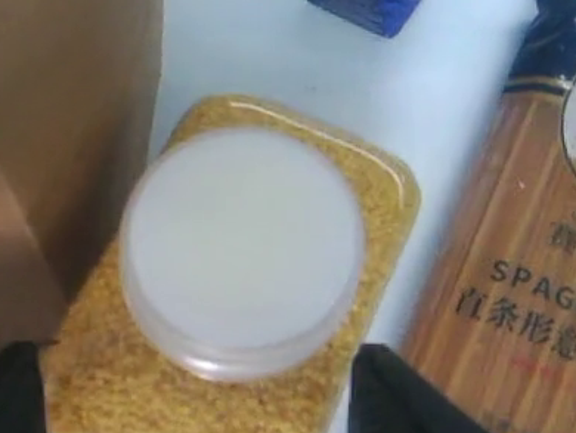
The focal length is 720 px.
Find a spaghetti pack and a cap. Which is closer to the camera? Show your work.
Spaghetti pack: at (561, 294), depth: about 23.7 cm
Cap: at (244, 250), depth: about 11.7 cm
Compare the depths: 11.7 < 23.7
Closer: cap
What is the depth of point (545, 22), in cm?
29.4
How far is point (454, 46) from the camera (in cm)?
31.3
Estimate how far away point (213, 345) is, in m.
0.11
